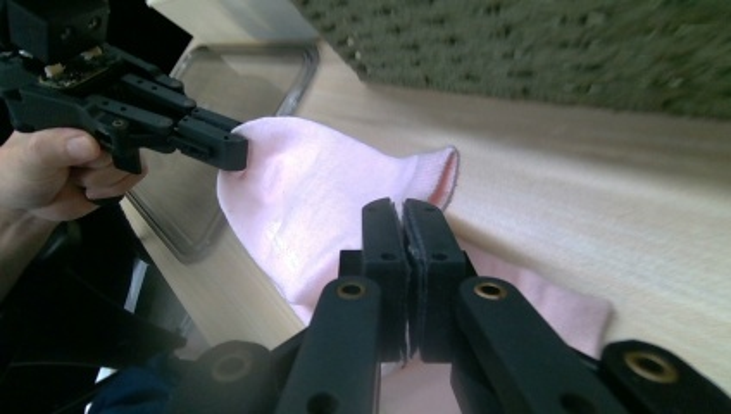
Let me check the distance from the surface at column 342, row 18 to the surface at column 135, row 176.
Around 17.3 centimeters, point to point.

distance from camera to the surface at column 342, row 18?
It's 19.3 centimeters away.

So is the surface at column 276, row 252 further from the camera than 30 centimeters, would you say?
No

